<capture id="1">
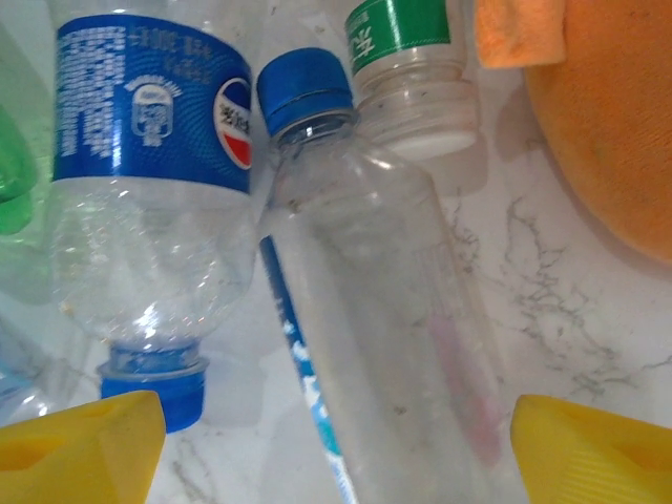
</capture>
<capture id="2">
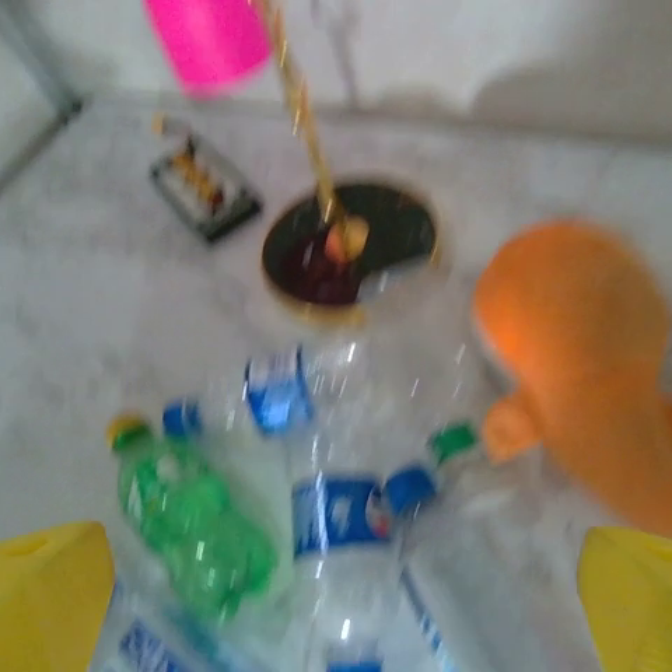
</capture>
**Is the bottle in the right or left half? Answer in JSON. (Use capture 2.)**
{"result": "left"}

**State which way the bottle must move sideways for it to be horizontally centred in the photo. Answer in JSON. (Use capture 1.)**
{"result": "right"}

